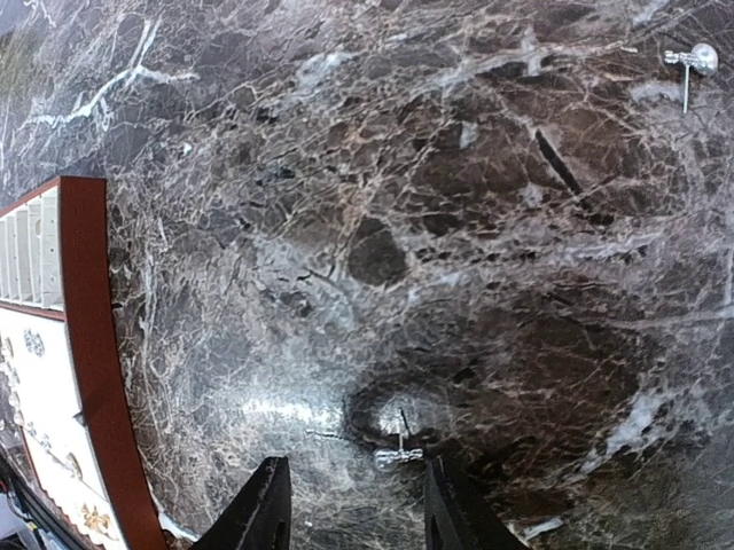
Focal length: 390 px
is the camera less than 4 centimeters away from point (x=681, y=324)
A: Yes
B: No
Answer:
B
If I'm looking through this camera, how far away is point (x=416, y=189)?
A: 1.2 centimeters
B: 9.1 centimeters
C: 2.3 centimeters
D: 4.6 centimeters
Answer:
B
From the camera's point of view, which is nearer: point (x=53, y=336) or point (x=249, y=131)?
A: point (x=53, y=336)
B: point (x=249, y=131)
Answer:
B
